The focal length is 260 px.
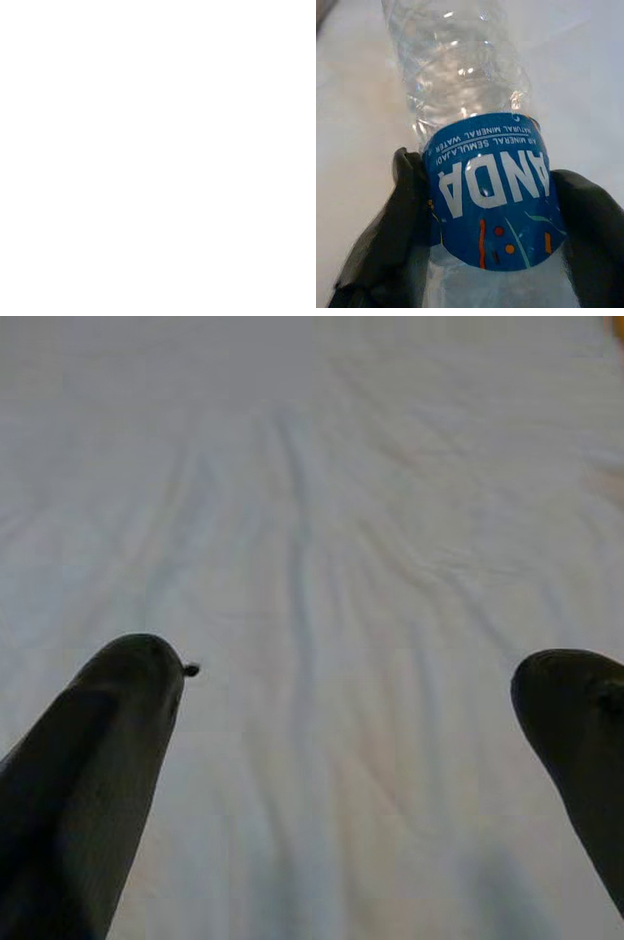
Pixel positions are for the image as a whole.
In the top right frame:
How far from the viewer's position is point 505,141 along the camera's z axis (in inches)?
3.29

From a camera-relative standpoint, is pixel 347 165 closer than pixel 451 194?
No

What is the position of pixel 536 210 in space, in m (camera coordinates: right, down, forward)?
(0.020, 0.017, 0.078)

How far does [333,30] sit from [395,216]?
19.1 centimetres

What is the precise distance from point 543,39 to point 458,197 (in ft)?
0.530

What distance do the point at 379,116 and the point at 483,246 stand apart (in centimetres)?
11.9

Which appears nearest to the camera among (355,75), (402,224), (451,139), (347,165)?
(402,224)

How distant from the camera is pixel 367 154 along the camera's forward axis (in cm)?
15.3

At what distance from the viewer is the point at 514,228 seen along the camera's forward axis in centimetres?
7.4

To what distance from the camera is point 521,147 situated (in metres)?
0.085

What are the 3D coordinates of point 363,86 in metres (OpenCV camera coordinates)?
(-0.070, -0.044, 0.173)

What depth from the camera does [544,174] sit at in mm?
85

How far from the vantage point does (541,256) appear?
7.4cm

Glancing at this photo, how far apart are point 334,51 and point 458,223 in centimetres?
17.5

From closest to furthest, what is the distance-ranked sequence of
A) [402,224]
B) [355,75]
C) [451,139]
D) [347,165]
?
[402,224] < [451,139] < [347,165] < [355,75]

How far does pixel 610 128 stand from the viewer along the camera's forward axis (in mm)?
159

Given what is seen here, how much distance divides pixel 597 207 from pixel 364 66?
0.170 metres

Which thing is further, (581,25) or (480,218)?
(581,25)

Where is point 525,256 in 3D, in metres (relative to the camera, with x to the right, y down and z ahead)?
(0.015, 0.029, 0.073)

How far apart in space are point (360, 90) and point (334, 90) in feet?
0.061

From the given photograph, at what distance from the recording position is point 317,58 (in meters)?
0.188

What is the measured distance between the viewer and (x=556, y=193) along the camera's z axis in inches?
3.39

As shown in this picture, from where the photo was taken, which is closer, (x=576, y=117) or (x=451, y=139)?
(x=451, y=139)
